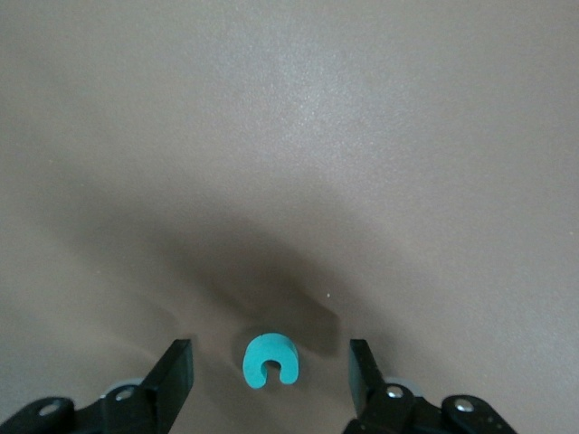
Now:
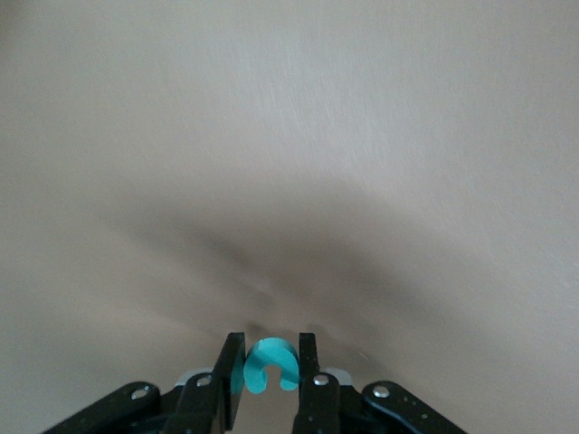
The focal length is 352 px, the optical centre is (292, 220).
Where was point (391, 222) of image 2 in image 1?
[387, 145]
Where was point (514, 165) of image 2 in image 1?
[528, 110]
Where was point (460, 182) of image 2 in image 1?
[469, 116]
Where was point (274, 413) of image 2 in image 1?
[209, 345]
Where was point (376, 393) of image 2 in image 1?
on the gripper
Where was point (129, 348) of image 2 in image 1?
[48, 235]
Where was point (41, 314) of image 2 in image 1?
out of view
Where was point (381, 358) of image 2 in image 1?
[344, 300]
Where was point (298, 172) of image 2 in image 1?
[297, 63]
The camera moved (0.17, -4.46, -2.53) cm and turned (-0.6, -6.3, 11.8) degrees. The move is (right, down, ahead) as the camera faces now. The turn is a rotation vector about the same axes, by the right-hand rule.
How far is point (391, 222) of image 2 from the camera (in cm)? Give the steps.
In image 1: (387, 145)
Lens distortion: small
With the camera's turn undone = (387, 145) rotated by (0.6, 6.3, -11.8) degrees = (411, 116)
Shift in y = 116 - 222 = -106 px
Pixels from centre = 116 - 220 = -104 px
Depth = (focal length * move down - pixels from centre * move ahead) / shift = (352 * (-4.46) - (-104) * (-2.53)) / (-106) = (-1569.92 - 263.12) / (-106) = -1833.04 / (-106) = 17.3 cm
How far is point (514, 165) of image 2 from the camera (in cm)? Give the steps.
In image 1: (528, 110)
Lens distortion: small
With the camera's turn undone = (528, 110) rotated by (0.6, 6.3, -11.8) degrees = (558, 43)
Shift in y = 43 - 165 = -122 px
Pixels from centre = 43 - 220 = -177 px
Depth = (focal length * move down - pixels from centre * move ahead) / shift = (352 * (-4.46) - (-177) * (-2.53)) / (-122) = (-1569.92 - 447.81) / (-122) = -2017.73 / (-122) = 16.5 cm
